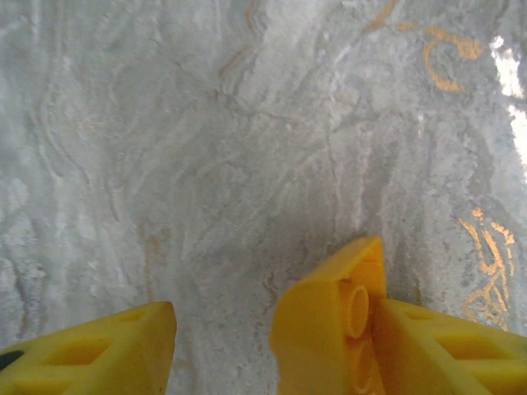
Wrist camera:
Operator: How far is the orange lego near 342,339 laterally from where the fingertips are?
Robot: Right by 0.6 inches.
Operator: How far is the orange lego near 342,339 from where the picture was taken?
(A) 1.4 inches (B) 2.8 inches
Robot: B
